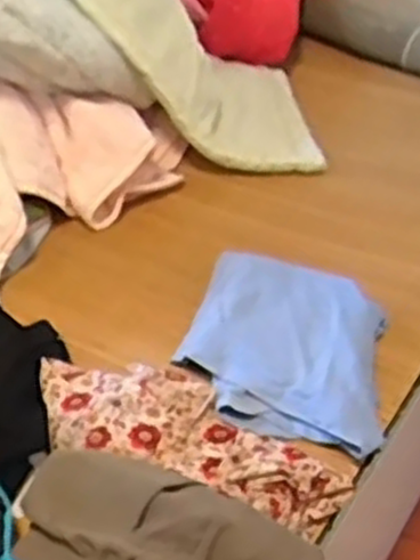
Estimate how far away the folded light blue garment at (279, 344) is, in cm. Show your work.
Edges: (173, 359), (379, 416)
Real size ≈ 24.4 cm
Size in the image = sqrt((379 - 173)^2 + (416 - 359)^2) = 214 px
Focal length ≈ 880 px
Depth = focal length * real size / size in the image = 880 * 24.4 / 214 = 100.3 cm
